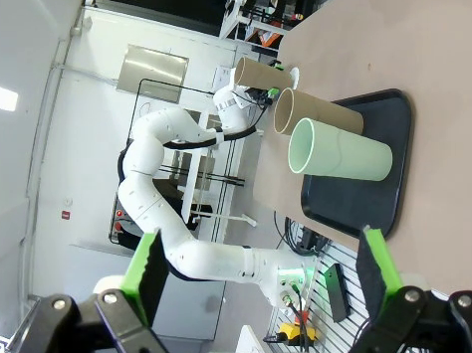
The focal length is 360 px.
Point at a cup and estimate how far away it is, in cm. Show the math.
Position in the image: (323, 150)
Opposite edges: (338, 176), (343, 130)
Apparent size = sqrt((343 - 338)**2 + (176 - 130)**2) = 46 px
Real size ~ 7.1 cm
Distance = focal length * real size / apparent size = 360 * 7.1 / 46 = 55.6 cm
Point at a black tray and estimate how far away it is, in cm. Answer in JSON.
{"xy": [347, 205], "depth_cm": 66.6}
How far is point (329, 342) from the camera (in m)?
0.816
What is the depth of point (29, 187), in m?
3.657
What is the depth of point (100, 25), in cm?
423.8
